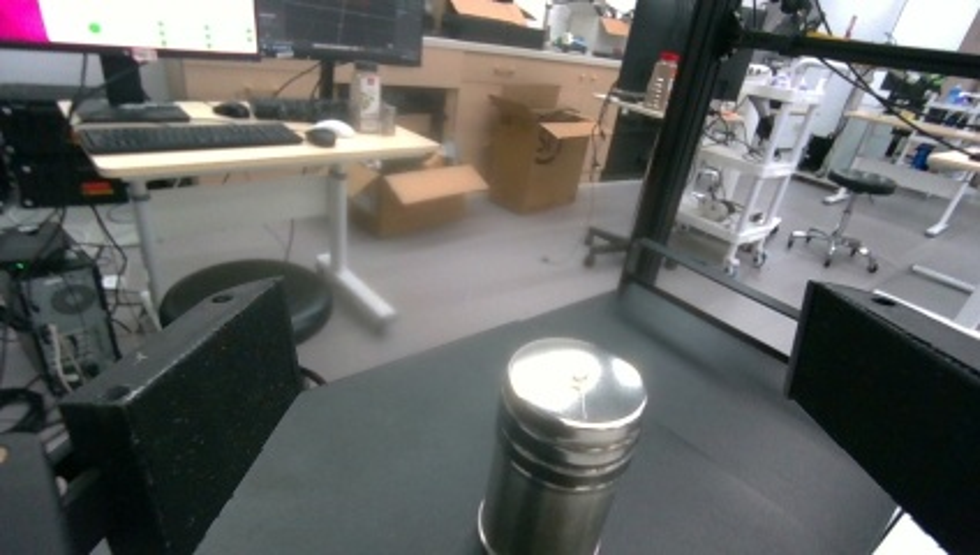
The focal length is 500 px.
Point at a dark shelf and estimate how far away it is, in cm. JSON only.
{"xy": [382, 461], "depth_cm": 20.4}
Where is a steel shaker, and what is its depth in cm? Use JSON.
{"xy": [562, 449], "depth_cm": 12.9}
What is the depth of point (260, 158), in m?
1.089
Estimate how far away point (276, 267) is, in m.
1.074
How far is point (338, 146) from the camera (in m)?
1.260
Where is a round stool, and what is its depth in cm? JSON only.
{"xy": [306, 306], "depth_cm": 96.8}
